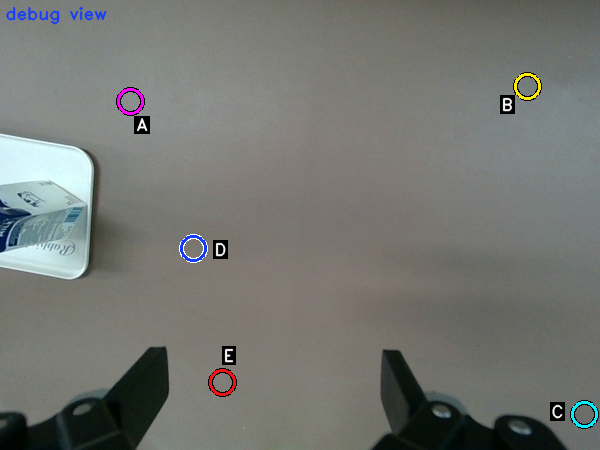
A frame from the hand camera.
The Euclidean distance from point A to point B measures 59 cm.
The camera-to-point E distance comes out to 63 cm.
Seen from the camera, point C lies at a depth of 60 cm.
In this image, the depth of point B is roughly 52 cm.
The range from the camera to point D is 59 cm.
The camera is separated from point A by 55 cm.
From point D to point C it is 70 cm.
